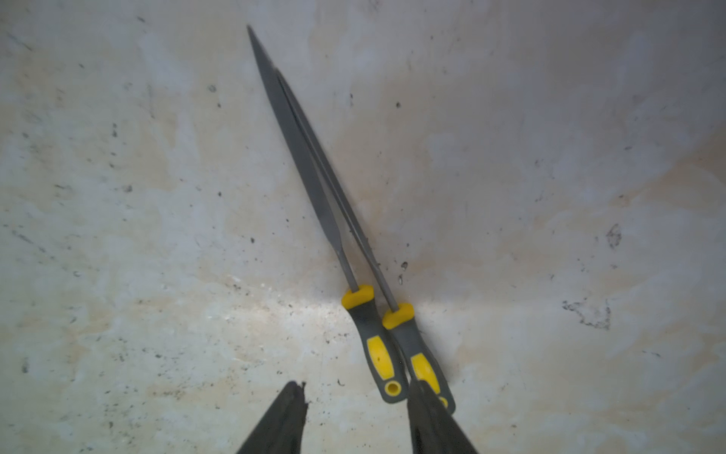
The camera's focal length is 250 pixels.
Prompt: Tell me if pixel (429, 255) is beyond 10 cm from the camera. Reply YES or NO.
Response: YES

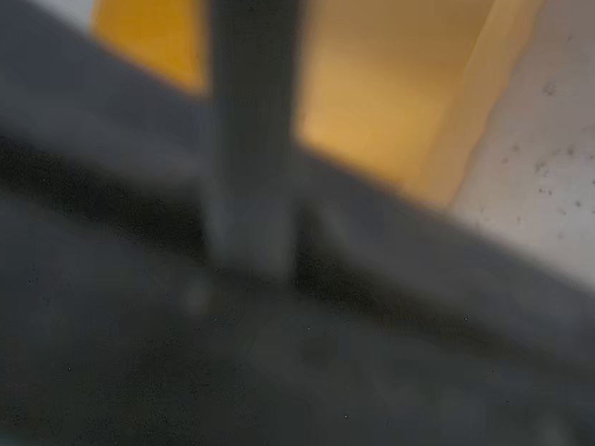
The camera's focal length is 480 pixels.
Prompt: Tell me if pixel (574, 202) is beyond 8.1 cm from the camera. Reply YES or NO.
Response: YES

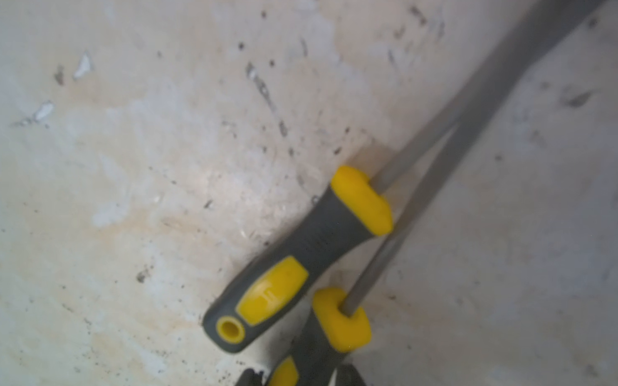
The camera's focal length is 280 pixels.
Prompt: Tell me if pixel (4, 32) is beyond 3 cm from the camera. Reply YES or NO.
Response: YES

